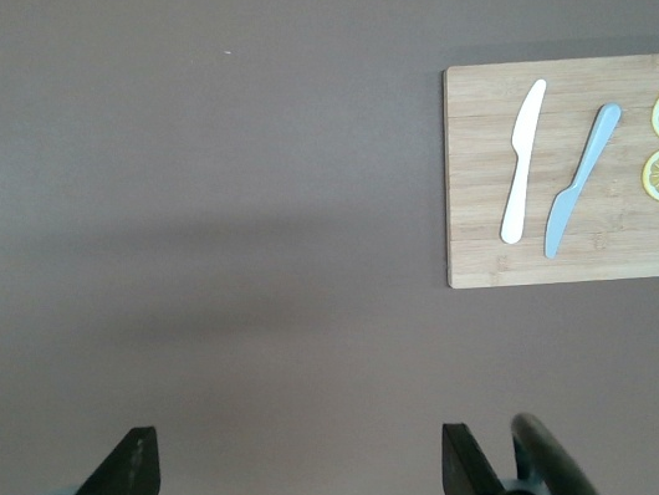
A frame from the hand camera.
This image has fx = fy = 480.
For the log: distance between the cutting board at (478, 179) and the surface at (499, 192)?
[A] 2.7 cm [B] 1.2 cm
A
What distance is the cutting board at (478, 179) from the camera at?
[A] 51.3 cm [B] 34.0 cm
A
What's the depth to the surface at (350, 397)?
[A] 56.5 cm [B] 96.0 cm
A
Guess how far the surface at (318, 151) is from the lens.
[A] 52.5 cm [B] 31.4 cm [C] 87.7 cm
A
how far is it the surface at (318, 151) to the surface at (576, 304)
[A] 22.3 cm [B] 79.6 cm [C] 52.1 cm [D] 34.1 cm
D
